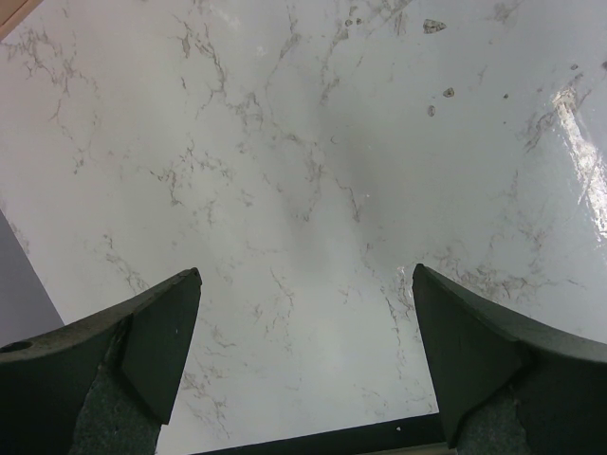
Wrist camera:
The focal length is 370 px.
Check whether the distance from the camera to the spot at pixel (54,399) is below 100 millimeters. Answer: Yes
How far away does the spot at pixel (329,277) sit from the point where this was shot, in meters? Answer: 0.237
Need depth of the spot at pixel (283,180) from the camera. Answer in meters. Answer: 0.229
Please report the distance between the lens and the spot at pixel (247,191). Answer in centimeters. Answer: 23.8
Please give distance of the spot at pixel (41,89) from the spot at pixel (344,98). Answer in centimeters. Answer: 22.0
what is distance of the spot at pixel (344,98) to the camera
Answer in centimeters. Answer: 20.7
